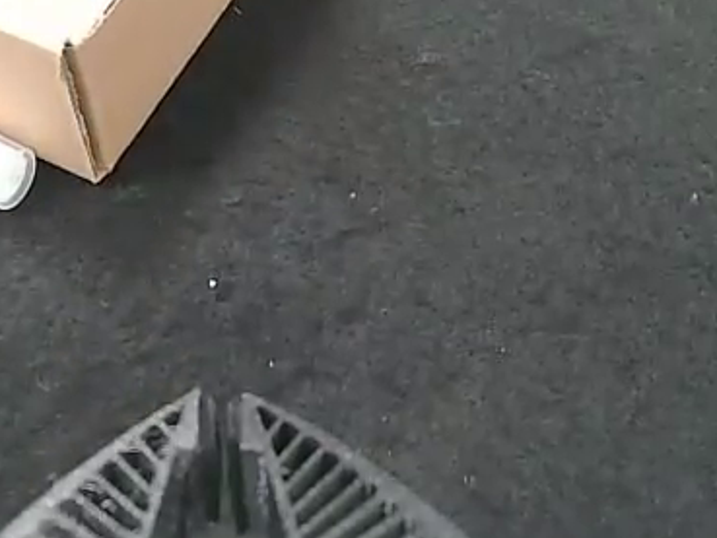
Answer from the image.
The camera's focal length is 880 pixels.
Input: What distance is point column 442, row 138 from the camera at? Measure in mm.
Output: 233 mm
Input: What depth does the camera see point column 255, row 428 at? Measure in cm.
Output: 12.5 cm
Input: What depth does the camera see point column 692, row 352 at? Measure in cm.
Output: 20.8 cm
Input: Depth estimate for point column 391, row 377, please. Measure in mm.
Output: 199 mm
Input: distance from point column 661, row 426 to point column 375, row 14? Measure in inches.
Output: 5.3 in
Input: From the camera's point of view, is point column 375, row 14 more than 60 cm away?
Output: no
